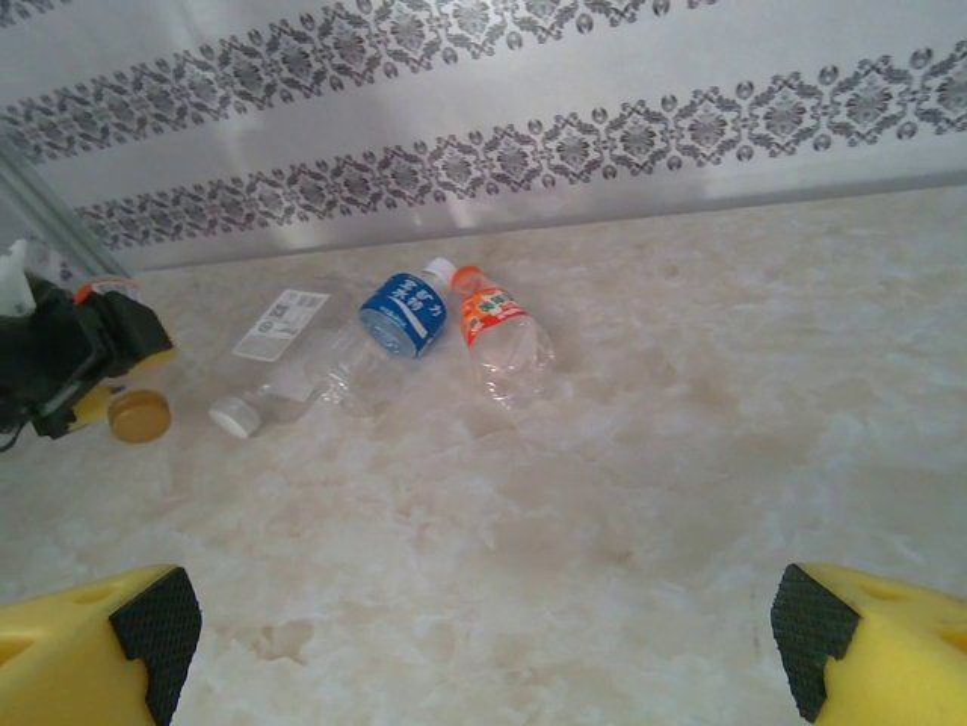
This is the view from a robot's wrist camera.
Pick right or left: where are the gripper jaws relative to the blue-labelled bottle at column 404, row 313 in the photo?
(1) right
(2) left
(1) right
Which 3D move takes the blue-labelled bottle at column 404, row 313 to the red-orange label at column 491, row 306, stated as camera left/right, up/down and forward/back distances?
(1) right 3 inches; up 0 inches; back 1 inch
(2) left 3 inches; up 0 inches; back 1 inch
(1) right 3 inches; up 0 inches; back 1 inch
